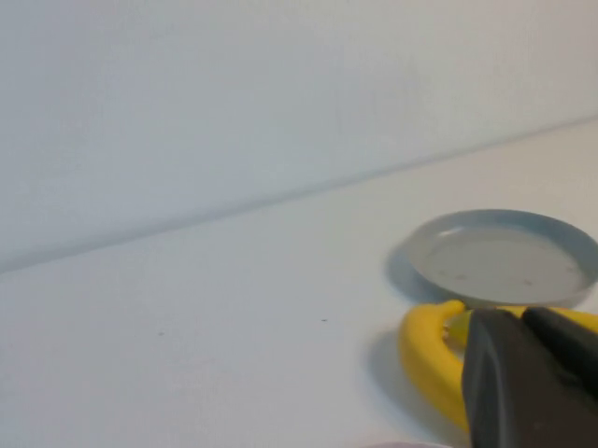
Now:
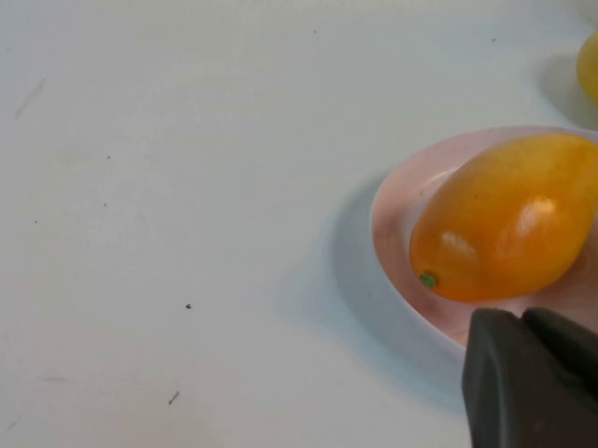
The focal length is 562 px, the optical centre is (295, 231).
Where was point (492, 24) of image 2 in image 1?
[314, 299]
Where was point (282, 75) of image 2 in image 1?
[123, 398]
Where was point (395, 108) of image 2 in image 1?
[238, 423]
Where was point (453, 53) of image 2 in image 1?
[284, 341]
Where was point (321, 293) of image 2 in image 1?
out of view
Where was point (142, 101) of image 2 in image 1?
out of view
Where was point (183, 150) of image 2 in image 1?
out of view
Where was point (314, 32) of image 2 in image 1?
[152, 334]
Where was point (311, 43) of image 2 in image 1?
[150, 349]
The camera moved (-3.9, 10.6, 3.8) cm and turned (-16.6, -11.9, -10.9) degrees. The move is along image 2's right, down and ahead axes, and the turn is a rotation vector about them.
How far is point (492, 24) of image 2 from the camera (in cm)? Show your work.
Match in image 1: (314, 299)
Lens distortion: small
Corrected for the turn = (314, 299) rotated by (16.6, 11.9, 10.9) degrees = (436, 149)
Disparity in y = 149 − 24 = 125 px
Pixels from centre = 149 − 231 = -82 px
Depth = (focal length × move down − pixels from centre × move ahead) ÷ disparity = (562 × 10.6 − (-82) × 3.8) ÷ 125 = (5957.2 − (-311.6)) ÷ 125 = 6268.8 ÷ 125 = 50.2 cm
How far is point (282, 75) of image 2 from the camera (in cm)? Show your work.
Match in image 1: (123, 398)
Lens distortion: small
Corrected for the turn = (123, 398) rotated by (16.6, 11.9, 10.9) degrees = (237, 206)
Disparity in y = 206 − 75 = 131 px
Pixels from centre = 206 − 231 = -25 px
Depth = (focal length × move down − pixels from centre × move ahead) ÷ disparity = (562 × 10.6 − (-25) × 3.8) ÷ 131 = (5957.2 − (-95)) ÷ 131 = 6052.2 ÷ 131 = 46.2 cm
